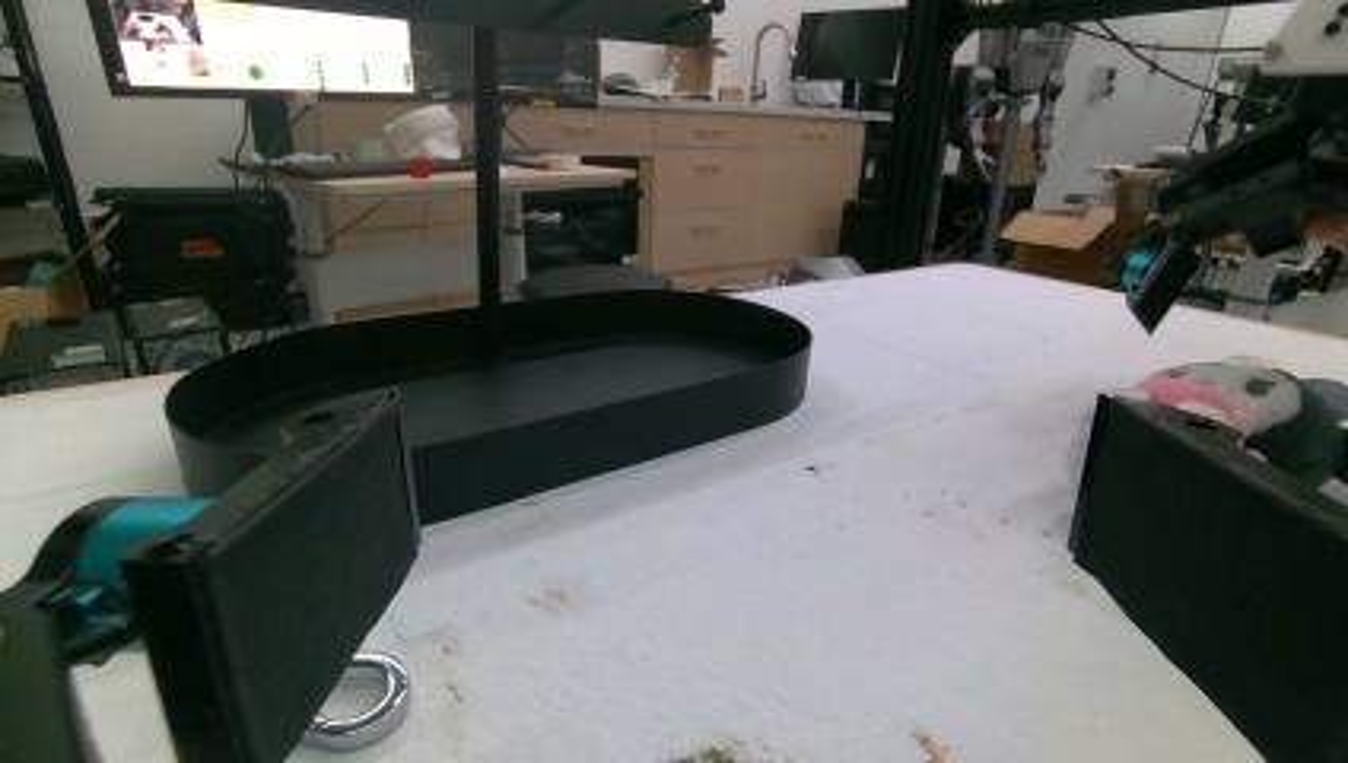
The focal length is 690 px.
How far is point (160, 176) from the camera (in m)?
2.499
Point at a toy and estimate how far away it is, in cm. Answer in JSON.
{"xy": [1231, 402], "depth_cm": 23.7}
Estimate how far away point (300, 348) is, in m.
0.326
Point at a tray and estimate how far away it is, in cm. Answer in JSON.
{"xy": [526, 389], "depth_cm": 35.1}
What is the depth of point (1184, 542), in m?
0.074
